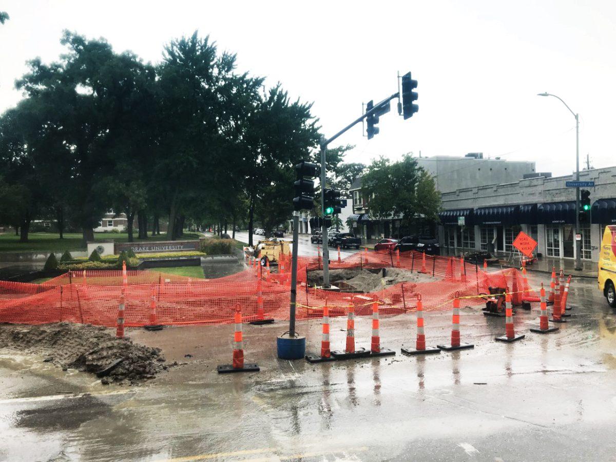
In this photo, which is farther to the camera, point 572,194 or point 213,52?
point 213,52

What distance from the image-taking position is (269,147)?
51.9 m

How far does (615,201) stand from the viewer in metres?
29.5

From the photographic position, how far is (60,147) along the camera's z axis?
1745 inches

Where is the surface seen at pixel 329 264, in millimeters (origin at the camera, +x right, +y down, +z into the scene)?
(1199, 1820, 27297)

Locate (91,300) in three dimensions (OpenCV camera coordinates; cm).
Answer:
(-592, 189, 1356)

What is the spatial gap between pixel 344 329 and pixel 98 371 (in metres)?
5.85

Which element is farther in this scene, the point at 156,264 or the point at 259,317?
the point at 156,264

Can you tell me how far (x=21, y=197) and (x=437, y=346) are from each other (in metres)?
46.3

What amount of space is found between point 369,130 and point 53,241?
2262 inches

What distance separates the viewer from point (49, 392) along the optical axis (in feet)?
24.9

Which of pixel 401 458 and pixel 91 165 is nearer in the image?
pixel 401 458

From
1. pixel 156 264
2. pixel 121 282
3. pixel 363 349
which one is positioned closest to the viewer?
pixel 363 349

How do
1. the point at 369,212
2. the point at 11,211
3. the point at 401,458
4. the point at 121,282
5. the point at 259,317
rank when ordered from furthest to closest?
1. the point at 369,212
2. the point at 11,211
3. the point at 121,282
4. the point at 259,317
5. the point at 401,458

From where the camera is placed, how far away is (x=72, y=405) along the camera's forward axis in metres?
7.00

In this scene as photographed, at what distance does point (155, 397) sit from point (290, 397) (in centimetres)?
197

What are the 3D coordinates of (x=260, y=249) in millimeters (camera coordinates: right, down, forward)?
(-3153, 1231, 32625)

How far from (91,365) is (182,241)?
3024 cm

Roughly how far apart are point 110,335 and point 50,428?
5156 millimetres

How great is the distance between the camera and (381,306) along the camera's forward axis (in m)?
14.7

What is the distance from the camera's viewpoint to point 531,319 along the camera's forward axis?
13.4 m

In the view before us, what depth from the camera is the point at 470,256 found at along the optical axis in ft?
105

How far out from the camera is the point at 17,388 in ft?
25.7
